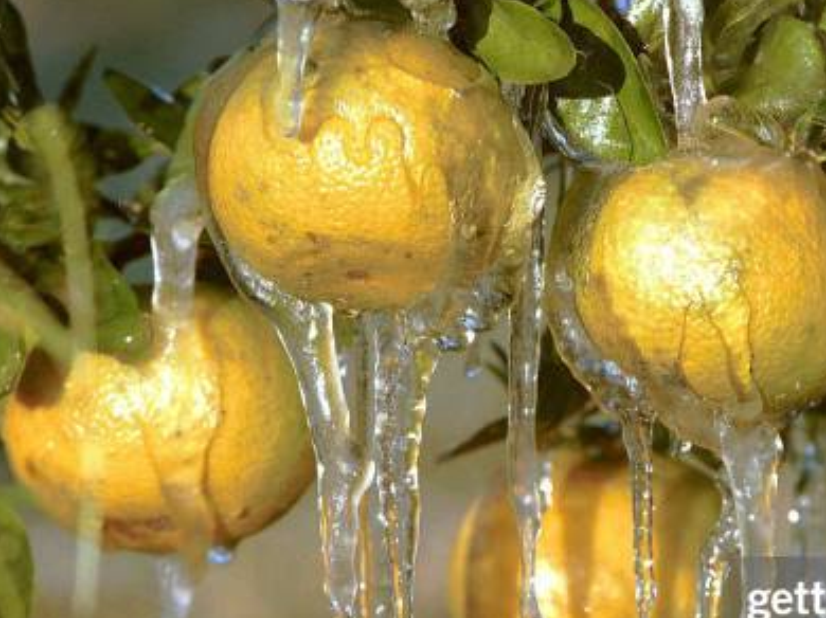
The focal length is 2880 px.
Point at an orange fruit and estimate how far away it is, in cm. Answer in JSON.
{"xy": [367, 168], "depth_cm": 60.8}
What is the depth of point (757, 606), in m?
0.719
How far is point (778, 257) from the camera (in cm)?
63.0
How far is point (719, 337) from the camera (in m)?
0.635
